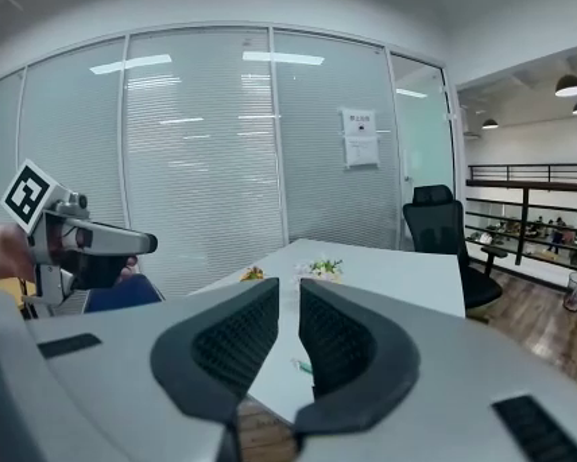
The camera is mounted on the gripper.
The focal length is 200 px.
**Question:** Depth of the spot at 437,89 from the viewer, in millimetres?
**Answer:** 1542 mm.

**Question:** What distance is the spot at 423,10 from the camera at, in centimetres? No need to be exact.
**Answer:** 117 cm.

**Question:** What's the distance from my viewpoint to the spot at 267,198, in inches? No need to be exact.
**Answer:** 54 in.

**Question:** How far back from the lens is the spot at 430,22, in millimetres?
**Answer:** 1235 mm.

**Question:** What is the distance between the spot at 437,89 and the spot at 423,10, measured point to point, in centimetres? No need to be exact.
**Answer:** 104 cm.

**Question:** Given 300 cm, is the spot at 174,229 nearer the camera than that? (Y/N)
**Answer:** Y.

